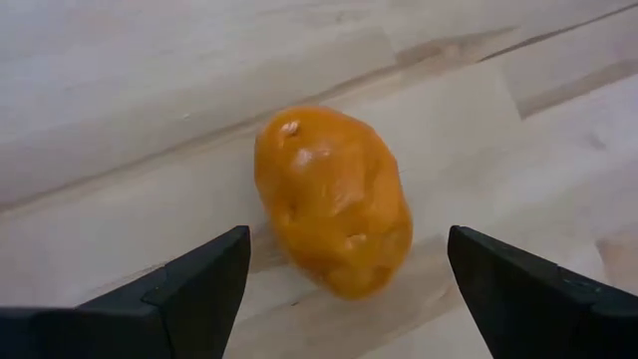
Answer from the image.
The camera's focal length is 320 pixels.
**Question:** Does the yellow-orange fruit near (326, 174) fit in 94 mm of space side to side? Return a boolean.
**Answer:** True

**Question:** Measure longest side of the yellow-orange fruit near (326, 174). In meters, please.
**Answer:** About 0.087 m.

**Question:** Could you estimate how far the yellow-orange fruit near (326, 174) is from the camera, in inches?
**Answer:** About 5.1 in.

